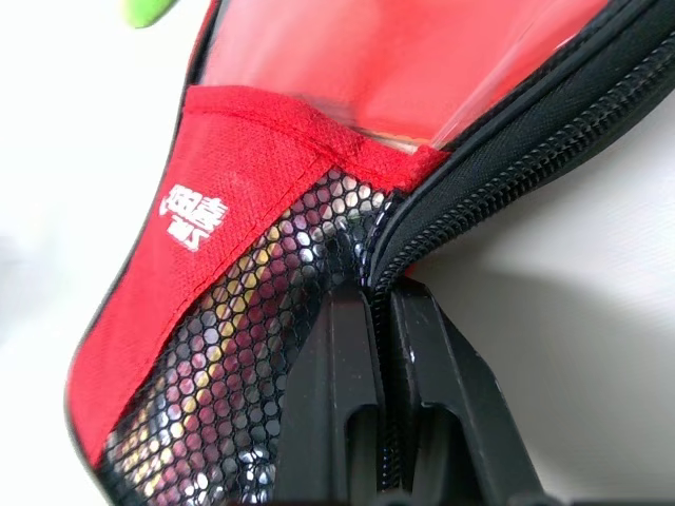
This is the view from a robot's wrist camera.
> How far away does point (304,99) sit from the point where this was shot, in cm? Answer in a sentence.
As far as I can tell, point (304,99) is 12.1 centimetres from the camera.
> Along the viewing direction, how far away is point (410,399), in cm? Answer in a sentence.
From the viewpoint of this photo, point (410,399) is 6.3 centimetres away.
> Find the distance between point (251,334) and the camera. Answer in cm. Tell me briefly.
The z-distance from the camera to point (251,334) is 10.2 centimetres.
